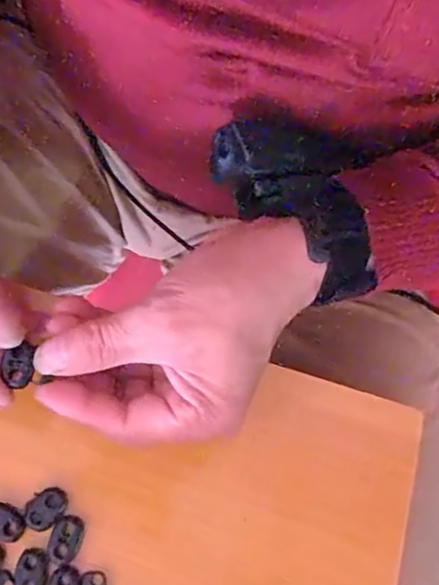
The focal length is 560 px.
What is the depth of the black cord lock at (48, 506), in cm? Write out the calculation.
Edges: (63, 490), (27, 526)
Physical size ≈ 2.5 cm
Apparent size = √((63 - 27)² + (526 - 490)²) = 51 px
Depth = focal length · physical size / apparent size = 560 · 2.5 / 51 = 27.5 cm
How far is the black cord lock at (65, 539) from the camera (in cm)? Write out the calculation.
Edges: (73, 515), (57, 564)
Physical size ≈ 2.5 cm
Apparent size = √((73 - 57)² + (564 - 515)²) = 52 px
Depth = focal length · physical size / apparent size = 560 · 2.5 / 52 = 26.9 cm
